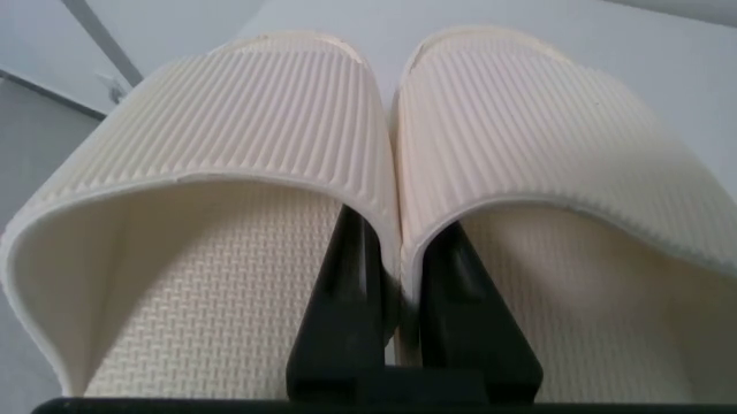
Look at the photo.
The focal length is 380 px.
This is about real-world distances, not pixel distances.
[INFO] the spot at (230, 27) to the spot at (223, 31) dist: 1.3 cm.
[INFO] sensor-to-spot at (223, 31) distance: 44.2 cm.
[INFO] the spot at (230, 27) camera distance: 43.5 cm.
